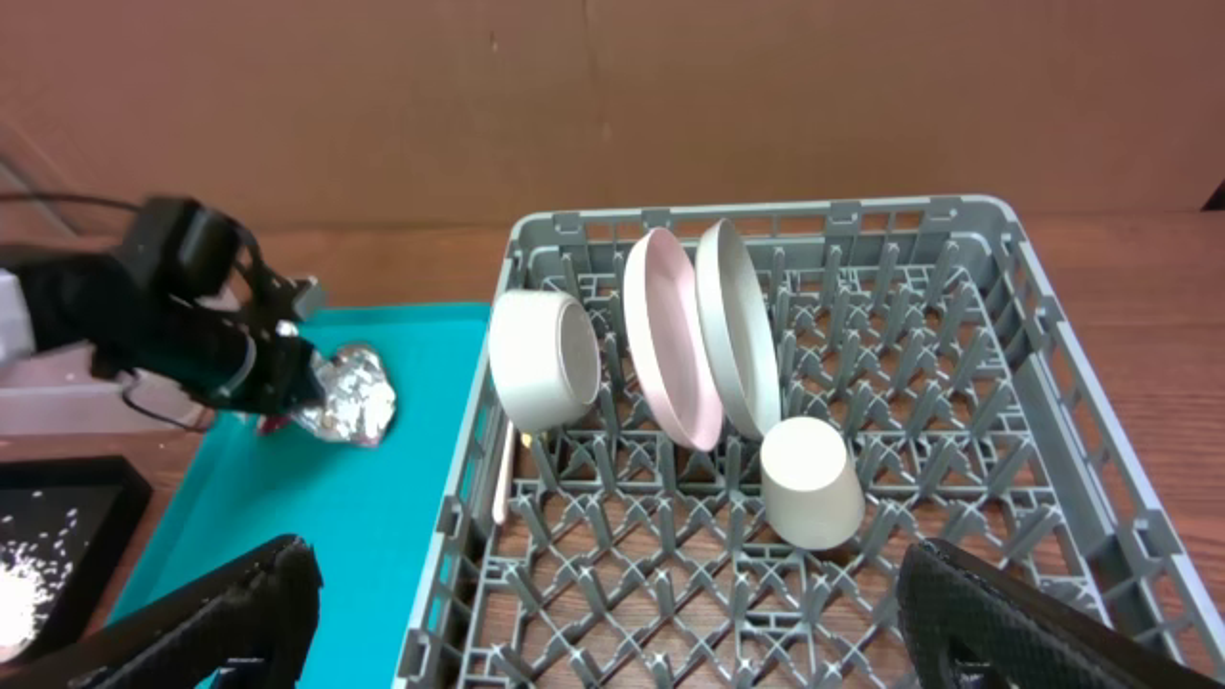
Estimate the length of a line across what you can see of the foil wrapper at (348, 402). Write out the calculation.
Physical size ≈ 10.2 cm
Edge pixels: (332, 441), (372, 348)
Size in the image = √((372 - 332)² + (441 - 348)²) = 101 px
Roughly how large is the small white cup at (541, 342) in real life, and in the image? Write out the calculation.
Physical size ≈ 10.3 cm
Edge pixels: (531, 291), (558, 424)
Size in the image = √((558 - 531)² + (424 - 291)²) = 136 px
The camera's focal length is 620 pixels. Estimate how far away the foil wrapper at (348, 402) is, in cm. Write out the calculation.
Distance from the camera = focal length · physical size / size in the image = 620 · 10.2 / 101 = 62.6 cm
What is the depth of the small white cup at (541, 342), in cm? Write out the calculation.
Distance from the camera = focal length · physical size / size in the image = 620 · 10.3 / 136 = 47.0 cm
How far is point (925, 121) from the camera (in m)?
0.641
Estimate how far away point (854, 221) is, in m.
0.623
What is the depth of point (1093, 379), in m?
0.463
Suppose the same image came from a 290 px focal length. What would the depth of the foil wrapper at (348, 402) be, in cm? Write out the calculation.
Distance from the camera = focal length · physical size / size in the image = 290 · 10.2 / 101 = 29.3 cm
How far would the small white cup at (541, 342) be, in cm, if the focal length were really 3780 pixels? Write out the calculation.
Distance from the camera = focal length · physical size / size in the image = 3780 · 10.3 / 136 = 286.3 cm
